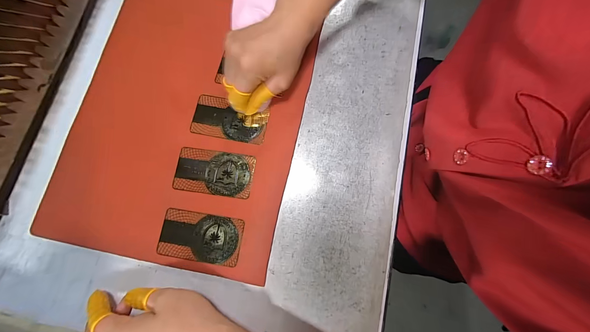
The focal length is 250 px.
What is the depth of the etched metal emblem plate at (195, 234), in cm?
26.6
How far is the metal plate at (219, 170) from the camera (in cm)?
28.0
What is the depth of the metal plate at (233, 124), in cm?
29.3
